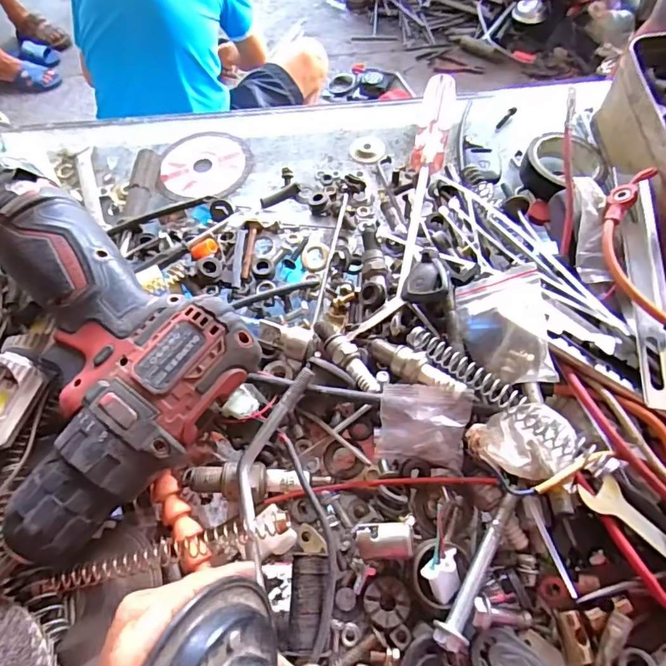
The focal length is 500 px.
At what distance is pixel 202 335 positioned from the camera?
24.4 centimetres

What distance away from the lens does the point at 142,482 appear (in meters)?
0.236

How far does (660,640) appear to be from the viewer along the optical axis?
0.228m

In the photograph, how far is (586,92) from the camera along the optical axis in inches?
16.33

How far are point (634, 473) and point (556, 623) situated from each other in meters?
0.082

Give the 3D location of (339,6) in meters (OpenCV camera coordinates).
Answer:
(0.032, -1.586, 2.412)

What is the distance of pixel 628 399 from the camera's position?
26.0cm

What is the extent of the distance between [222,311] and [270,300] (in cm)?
8.5

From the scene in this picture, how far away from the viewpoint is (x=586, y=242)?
304 millimetres

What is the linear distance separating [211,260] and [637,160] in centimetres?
29.5

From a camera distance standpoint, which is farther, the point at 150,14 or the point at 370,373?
the point at 150,14

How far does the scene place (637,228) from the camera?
0.313m

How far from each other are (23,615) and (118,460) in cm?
7.9

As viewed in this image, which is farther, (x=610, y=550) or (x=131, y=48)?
(x=131, y=48)

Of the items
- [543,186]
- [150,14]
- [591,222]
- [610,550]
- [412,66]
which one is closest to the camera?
[610,550]

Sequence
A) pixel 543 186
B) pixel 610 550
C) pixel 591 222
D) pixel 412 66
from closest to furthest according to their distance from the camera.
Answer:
pixel 610 550, pixel 591 222, pixel 543 186, pixel 412 66

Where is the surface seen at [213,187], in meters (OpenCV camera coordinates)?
(-0.093, -0.113, 0.386)

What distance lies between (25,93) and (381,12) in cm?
165.5

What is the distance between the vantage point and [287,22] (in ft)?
7.980

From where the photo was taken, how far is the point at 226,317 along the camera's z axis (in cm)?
24.9

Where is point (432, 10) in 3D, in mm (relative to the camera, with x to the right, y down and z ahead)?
(472, -1536, 2362)

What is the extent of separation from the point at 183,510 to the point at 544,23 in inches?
103.56
